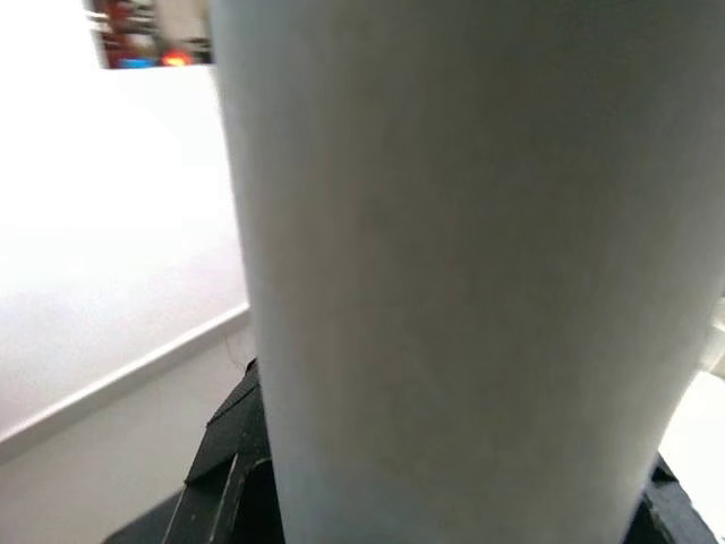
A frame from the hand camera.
front-most of point (237, 465), the leg at (452, 272) = leg at (452, 272)
real distance point (471, 368) to the leg at (452, 272) (mm) = 11
point (506, 368) distance from point (237, 465) (mm) = 41
point (512, 321) ↔ point (411, 194) distance (mm) = 16
measured distance point (272, 20) to point (451, 303) (mm) = 31
viewer distance to point (411, 194) (mm) = 43
